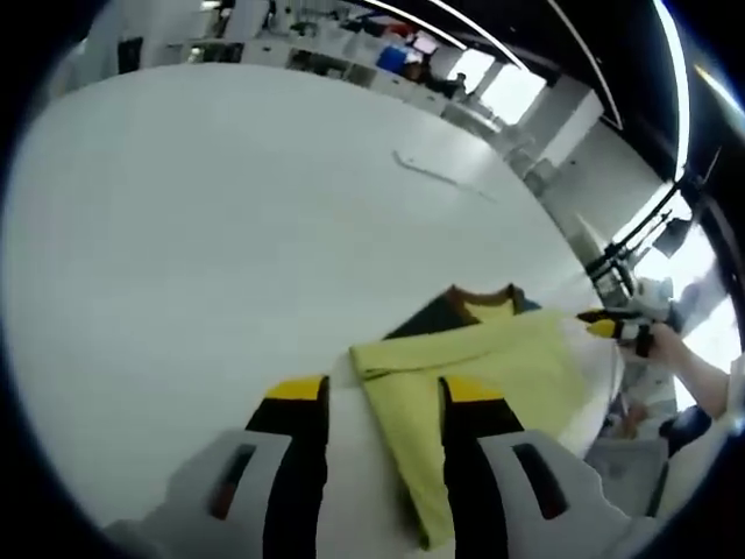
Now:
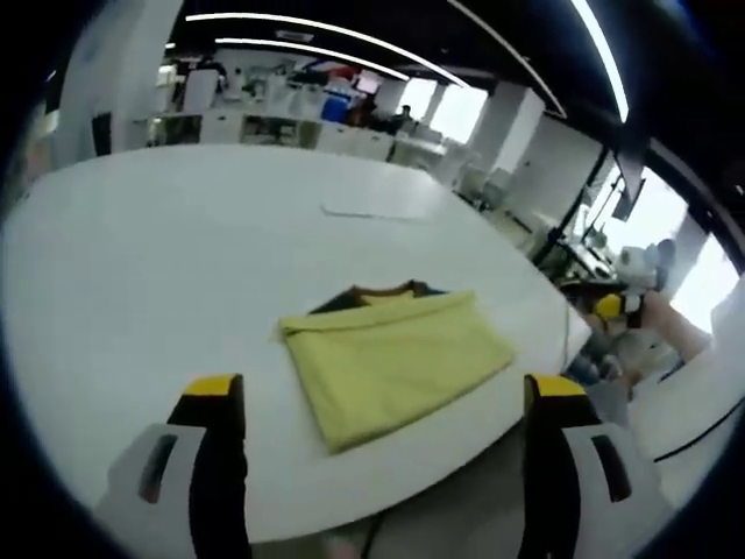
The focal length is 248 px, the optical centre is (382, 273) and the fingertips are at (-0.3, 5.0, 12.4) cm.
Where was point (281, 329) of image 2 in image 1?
[358, 370]
